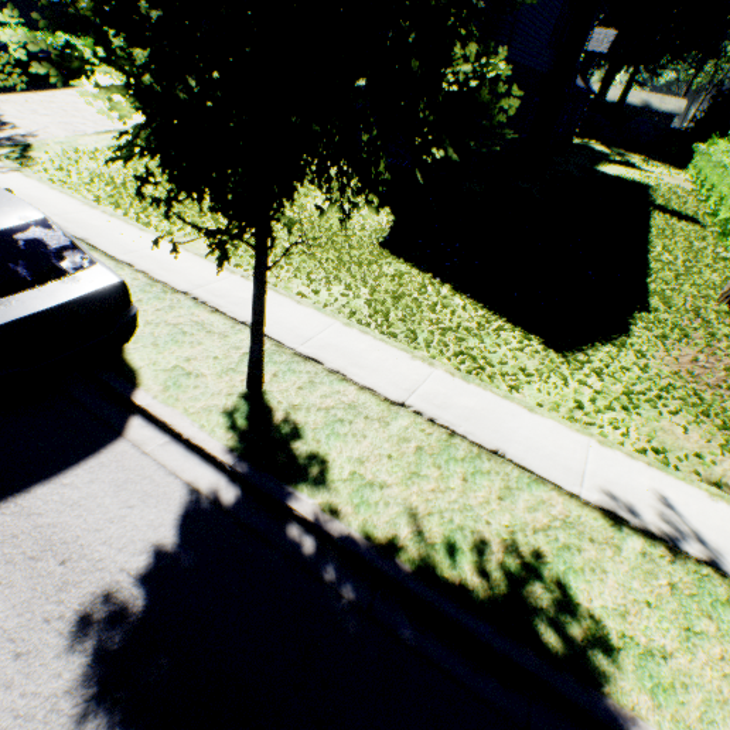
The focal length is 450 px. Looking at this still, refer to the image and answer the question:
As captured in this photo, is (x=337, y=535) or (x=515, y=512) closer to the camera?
(x=337, y=535)

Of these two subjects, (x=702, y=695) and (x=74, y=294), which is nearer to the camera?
(x=702, y=695)

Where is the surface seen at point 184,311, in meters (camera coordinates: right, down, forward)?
(-2.75, -0.81, 6.75)

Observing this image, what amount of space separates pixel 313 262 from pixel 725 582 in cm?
774

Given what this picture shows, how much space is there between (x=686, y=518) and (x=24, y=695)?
6215mm

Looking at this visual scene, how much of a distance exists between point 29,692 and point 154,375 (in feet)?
10.6

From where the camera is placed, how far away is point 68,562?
3.66 meters

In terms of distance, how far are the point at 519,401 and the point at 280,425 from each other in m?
3.40

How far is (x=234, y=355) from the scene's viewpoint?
6.10 m

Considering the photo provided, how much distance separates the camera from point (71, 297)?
4566 millimetres

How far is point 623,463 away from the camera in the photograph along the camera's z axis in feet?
19.1

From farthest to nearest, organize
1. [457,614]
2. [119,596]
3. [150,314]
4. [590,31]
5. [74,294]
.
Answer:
[590,31]
[150,314]
[74,294]
[457,614]
[119,596]

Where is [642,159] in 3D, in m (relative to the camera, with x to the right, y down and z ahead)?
(20.27, -15.12, 32.97)

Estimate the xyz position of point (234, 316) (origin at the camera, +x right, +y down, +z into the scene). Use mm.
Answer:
(-2042, -767, 6925)

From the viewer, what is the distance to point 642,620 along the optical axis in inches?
163

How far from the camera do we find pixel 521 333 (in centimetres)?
832

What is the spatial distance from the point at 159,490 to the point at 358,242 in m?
7.57

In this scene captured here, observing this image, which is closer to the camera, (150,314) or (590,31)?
(150,314)

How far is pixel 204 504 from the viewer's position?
14.2 feet

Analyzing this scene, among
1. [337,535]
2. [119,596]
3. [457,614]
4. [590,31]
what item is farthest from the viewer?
[590,31]

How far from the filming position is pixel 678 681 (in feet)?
12.4

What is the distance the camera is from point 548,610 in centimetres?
403

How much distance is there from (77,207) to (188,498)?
26.6ft
